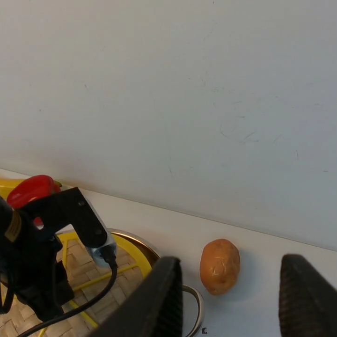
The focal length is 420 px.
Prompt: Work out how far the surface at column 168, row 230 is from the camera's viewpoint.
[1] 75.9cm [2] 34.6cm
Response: 1

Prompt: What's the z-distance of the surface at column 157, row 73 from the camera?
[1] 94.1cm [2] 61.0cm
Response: 2

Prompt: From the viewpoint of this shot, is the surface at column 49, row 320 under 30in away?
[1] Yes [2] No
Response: 1

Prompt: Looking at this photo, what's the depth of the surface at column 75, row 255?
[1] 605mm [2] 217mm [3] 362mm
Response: 1

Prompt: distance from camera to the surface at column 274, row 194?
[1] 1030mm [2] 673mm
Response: 2

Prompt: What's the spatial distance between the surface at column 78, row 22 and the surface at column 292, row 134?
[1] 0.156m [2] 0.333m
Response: 2

